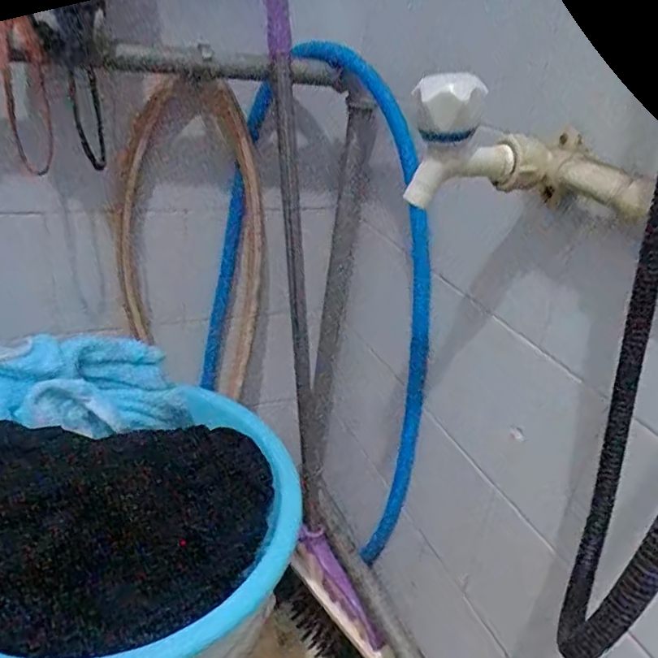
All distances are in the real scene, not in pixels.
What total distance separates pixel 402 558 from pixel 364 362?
0.810 ft

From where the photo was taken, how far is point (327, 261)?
737 mm

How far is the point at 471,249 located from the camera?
0.53m

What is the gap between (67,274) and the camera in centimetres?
68.9

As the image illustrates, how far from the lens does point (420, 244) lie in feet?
1.91

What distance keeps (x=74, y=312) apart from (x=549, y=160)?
0.60 meters

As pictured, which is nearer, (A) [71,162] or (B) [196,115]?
(A) [71,162]

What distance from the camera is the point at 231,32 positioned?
60.1 centimetres

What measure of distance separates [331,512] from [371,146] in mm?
485

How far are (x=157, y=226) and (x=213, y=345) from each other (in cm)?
17.7

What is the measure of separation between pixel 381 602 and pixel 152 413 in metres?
0.41

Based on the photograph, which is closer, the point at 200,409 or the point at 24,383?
the point at 24,383

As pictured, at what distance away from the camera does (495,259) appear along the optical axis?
505mm

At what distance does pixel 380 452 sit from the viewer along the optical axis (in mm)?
774

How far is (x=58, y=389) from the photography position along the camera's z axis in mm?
502

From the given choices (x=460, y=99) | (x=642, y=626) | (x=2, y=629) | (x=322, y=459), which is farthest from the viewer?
(x=322, y=459)

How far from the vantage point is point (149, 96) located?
1.772 feet

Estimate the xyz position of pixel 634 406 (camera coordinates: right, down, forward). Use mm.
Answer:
(191, 48, 362)

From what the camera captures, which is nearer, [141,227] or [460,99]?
[460,99]

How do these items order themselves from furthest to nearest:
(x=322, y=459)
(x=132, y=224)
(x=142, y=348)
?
(x=322, y=459), (x=132, y=224), (x=142, y=348)

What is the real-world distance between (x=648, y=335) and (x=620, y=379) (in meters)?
0.04

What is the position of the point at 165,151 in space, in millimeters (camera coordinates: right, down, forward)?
(-175, -190, 621)

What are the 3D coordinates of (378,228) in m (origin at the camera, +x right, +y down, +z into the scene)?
(0.056, -0.115, 0.667)
